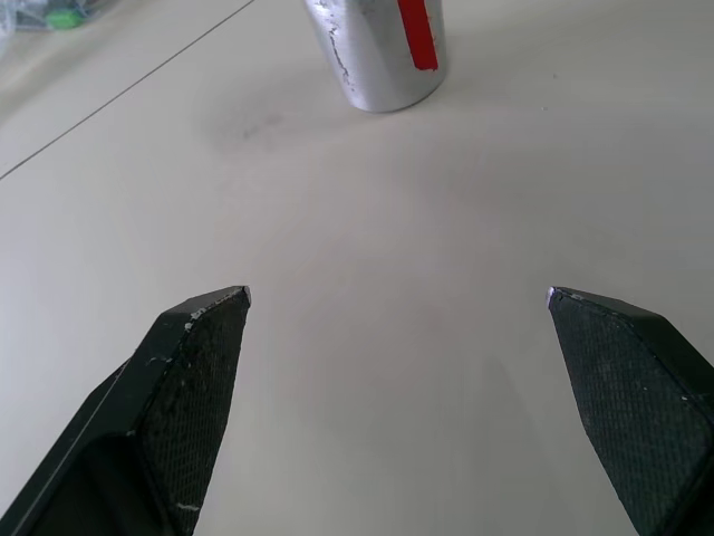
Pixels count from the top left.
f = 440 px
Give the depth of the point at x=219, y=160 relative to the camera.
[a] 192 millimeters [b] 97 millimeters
a
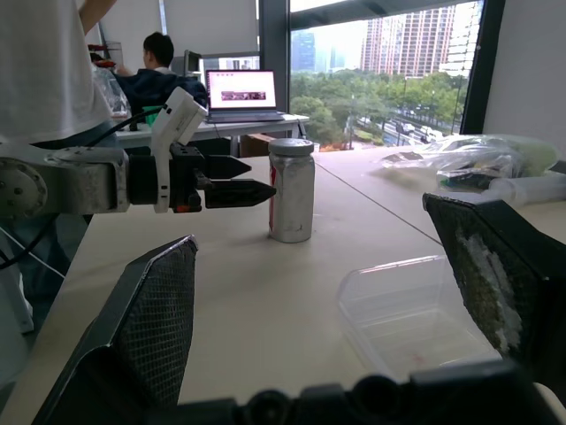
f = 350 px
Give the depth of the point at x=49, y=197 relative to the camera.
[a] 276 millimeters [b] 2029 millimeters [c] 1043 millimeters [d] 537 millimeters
a
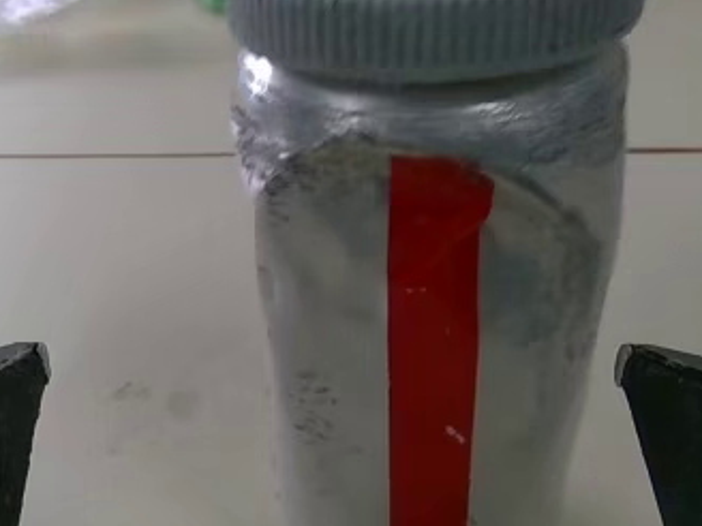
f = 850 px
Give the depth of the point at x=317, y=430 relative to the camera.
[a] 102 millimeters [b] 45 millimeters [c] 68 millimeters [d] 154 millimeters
a
